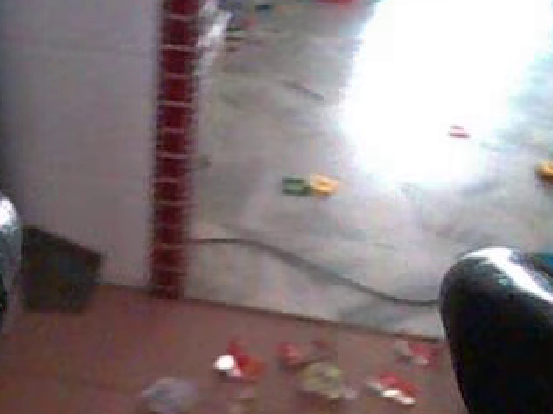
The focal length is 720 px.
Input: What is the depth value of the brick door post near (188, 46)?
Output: 1.137 m.
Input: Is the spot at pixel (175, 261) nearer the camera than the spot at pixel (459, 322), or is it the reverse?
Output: The spot at pixel (459, 322).
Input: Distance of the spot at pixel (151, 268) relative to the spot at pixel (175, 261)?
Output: 0.052 m.
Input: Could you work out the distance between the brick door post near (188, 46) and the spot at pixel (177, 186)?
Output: 0.251 m.
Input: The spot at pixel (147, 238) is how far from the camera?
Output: 1.323 m.
